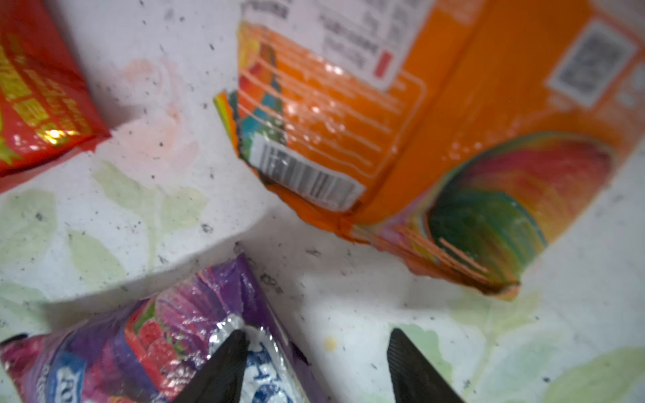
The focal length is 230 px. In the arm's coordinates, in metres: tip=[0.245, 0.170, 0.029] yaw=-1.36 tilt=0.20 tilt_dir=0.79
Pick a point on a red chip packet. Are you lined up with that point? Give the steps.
Red chip packet: pixel (52, 125)
Where the gripper would land: (317, 309)
Gap right in the image ≈ -0.092 m
Gap up in the image ≈ 0.081 m
Image right, in the arm's axes = (cos(yaw), sin(yaw)) = (cos(-1.36), sin(-1.36)) = (0.209, -0.978)
Image up, in the arm's axes = (-sin(yaw), cos(yaw)) = (0.978, 0.209)
Move = gap right × image right + gap up × image up = -0.092 × (0.209, -0.978) + 0.081 × (0.978, 0.209) = (0.060, 0.107) m
Goal = tip + move = (0.245, 0.170) + (0.060, 0.107) = (0.305, 0.277) m
Length of the move = √(0.060² + 0.107²) = 0.123 m
Lined up (within 0.02 m)? 0.123 ≥ 0.02, so no
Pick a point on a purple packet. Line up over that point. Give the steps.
Purple packet: pixel (131, 356)
Where the gripper would land: (317, 309)
Gap right in the image ≈ -0.077 m
Gap up in the image ≈ -0.005 m
Image right, in the arm's axes = (cos(yaw), sin(yaw)) = (cos(-1.36), sin(-1.36)) = (0.209, -0.978)
Image up, in the arm's axes = (-sin(yaw), cos(yaw)) = (0.978, 0.209)
Move = gap right × image right + gap up × image up = -0.077 × (0.209, -0.978) + (-0.005) × (0.978, 0.209) = (-0.021, 0.074) m
Goal = tip + move = (0.245, 0.170) + (-0.021, 0.074) = (0.224, 0.244) m
Length of the move = √((-0.021)² + 0.074²) = 0.077 m
Lined up to begin with (within 0.02 m)? 0.077 ≥ 0.02, so no
